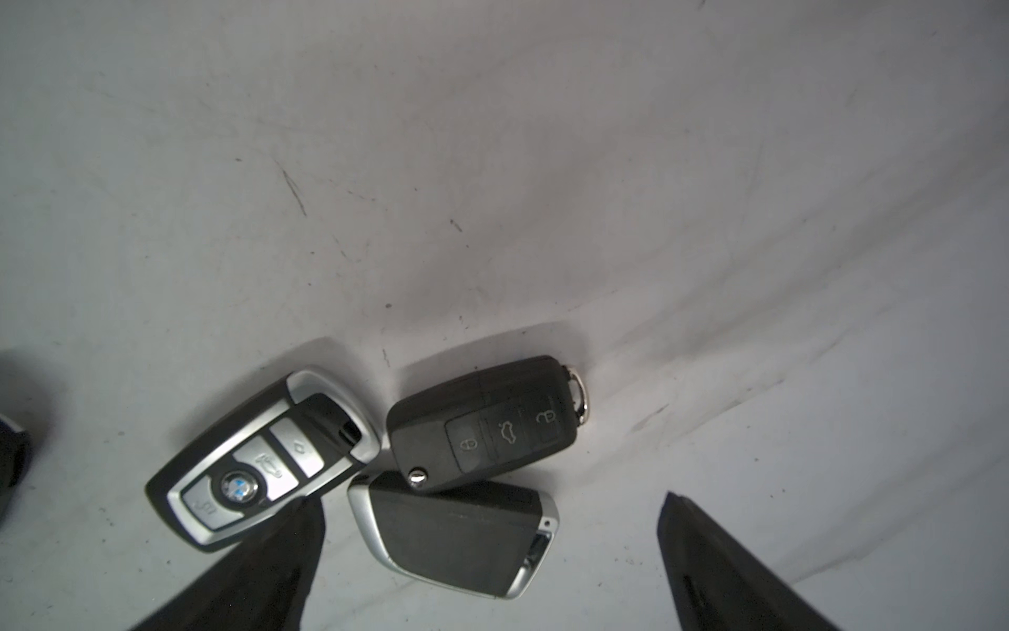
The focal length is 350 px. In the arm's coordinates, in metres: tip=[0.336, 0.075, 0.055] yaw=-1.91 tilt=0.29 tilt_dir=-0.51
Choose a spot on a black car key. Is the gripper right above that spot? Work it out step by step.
Black car key: pixel (499, 417)
Going straight down, the gripper lands at: (490, 462)
Offset right in the image ≈ 0.002 m
Offset up in the image ≈ 0.015 m
Image right, in the arm's axes = (cos(yaw), sin(yaw)) = (cos(-1.91), sin(-1.91)) = (-0.333, -0.943)
Image up, in the arm's axes = (-sin(yaw), cos(yaw)) = (0.943, -0.333)
Move = offset right * image right + offset up * image up = 0.002 * (-0.333, -0.943) + 0.015 * (0.943, -0.333) = (0.013, -0.007) m
New position = tip + move = (0.336, 0.075) + (0.013, -0.007) = (0.349, 0.068) m
Distance to move = sqrt(0.013^2 + (-0.007)^2) = 0.015 m
Lined up (within 0.02 m)? 0.015 < 0.02, so yes
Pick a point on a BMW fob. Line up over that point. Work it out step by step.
BMW fob: pixel (467, 540)
Going straight down, the gripper lands at: (490, 462)
Offset right in the image ≈ -0.008 m
Offset up in the image ≈ -0.031 m
Image right, in the arm's axes = (cos(yaw), sin(yaw)) = (cos(-1.91), sin(-1.91)) = (-0.333, -0.943)
Image up, in the arm's axes = (-sin(yaw), cos(yaw)) = (0.943, -0.333)
Move = offset right * image right + offset up * image up = -0.008 * (-0.333, -0.943) + (-0.031) * (0.943, -0.333) = (-0.027, 0.018) m
New position = tip + move = (0.336, 0.075) + (-0.027, 0.018) = (0.309, 0.093) m
Distance to move = sqrt((-0.027)^2 + 0.018^2) = 0.032 m
Lined up to begin with (within 0.02 m)? 0.032 >= 0.02, so no
